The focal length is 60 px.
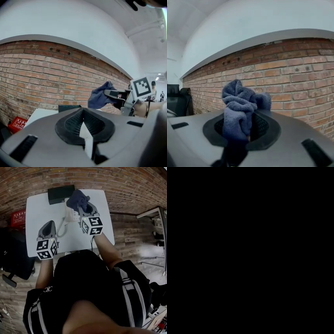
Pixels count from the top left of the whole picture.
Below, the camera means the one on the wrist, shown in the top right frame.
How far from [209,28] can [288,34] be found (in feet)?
3.51

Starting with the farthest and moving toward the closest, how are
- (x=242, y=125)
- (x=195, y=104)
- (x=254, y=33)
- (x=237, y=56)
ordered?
(x=195, y=104) > (x=237, y=56) > (x=254, y=33) > (x=242, y=125)

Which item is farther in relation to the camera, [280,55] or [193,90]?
[193,90]

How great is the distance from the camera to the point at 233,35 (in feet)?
1.23

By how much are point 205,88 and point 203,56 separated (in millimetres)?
439

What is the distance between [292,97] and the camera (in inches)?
14.14

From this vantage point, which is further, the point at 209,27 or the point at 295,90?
the point at 209,27

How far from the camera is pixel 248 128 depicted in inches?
3.32

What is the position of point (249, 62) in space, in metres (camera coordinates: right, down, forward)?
(-0.006, -0.174, 0.475)

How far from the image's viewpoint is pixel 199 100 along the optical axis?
755mm

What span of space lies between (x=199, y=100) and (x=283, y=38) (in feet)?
4.41

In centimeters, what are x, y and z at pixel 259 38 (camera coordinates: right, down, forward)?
(7.2, -30.3, 33.3)

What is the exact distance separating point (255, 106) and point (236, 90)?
0.04 m

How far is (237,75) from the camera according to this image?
51.0 cm

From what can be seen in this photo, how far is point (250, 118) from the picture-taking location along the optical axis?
3.38 inches

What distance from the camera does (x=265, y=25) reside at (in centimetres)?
29.0

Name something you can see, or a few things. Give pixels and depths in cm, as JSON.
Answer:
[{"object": "cloth", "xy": [240, 103], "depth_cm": 8.1}]

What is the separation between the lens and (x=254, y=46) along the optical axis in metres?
0.46
